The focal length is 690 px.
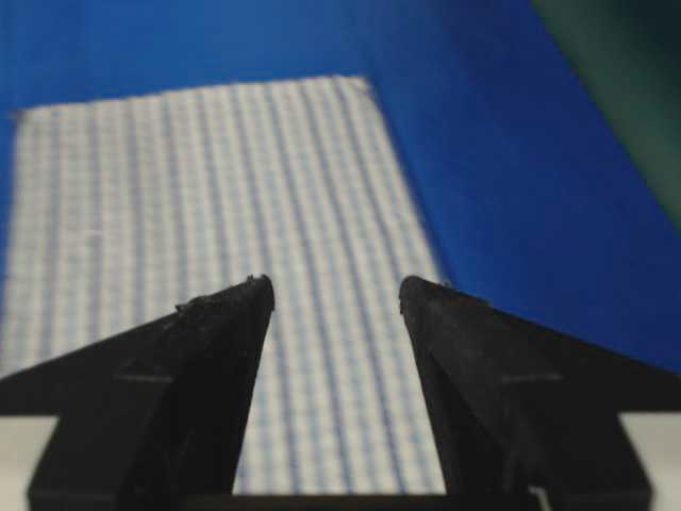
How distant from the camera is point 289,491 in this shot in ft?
1.202

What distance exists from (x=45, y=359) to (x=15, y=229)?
10.6 centimetres

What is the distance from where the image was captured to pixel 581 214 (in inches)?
18.78

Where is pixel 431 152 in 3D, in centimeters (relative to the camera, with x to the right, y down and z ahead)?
(7.0, -8.3, 50.9)

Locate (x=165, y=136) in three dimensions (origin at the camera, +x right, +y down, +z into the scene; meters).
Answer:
(-0.127, -0.096, 0.514)

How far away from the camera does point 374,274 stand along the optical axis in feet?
1.460

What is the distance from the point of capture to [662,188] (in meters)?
0.492

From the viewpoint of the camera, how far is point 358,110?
0.534 m

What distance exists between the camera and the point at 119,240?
458 millimetres

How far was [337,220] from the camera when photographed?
18.51 inches

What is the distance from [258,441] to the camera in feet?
1.252

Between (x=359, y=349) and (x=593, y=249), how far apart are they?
0.175m

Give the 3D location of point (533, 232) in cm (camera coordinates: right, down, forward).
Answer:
(13.3, -2.2, 46.7)

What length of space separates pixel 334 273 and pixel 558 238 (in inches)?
6.02

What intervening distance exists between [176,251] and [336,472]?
0.588 feet

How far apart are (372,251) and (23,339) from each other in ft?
0.728

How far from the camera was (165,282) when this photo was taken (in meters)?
0.439

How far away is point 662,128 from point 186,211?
354 mm
